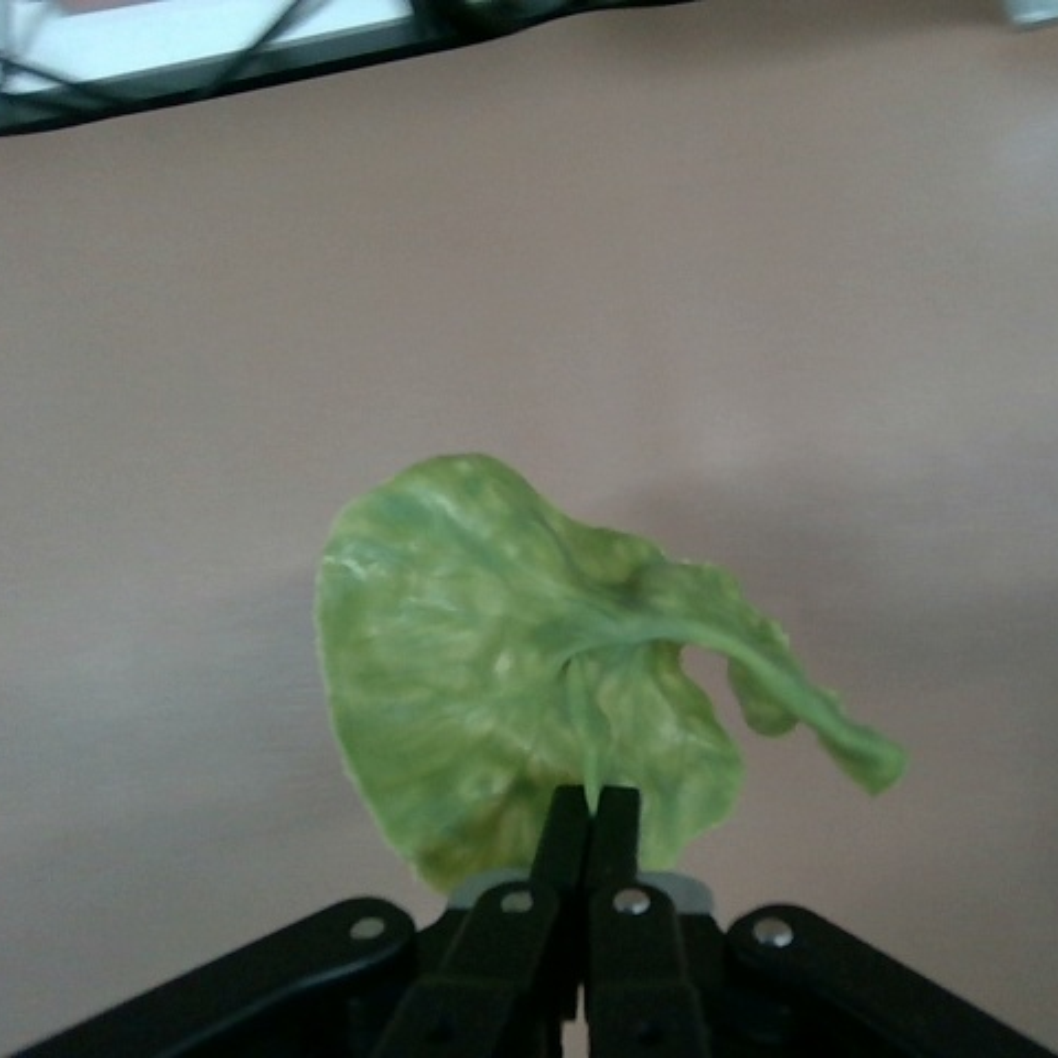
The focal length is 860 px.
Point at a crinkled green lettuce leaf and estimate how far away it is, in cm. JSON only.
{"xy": [501, 638], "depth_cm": 16.1}
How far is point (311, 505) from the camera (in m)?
0.337
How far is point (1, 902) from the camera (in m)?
0.324
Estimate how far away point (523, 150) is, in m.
0.349
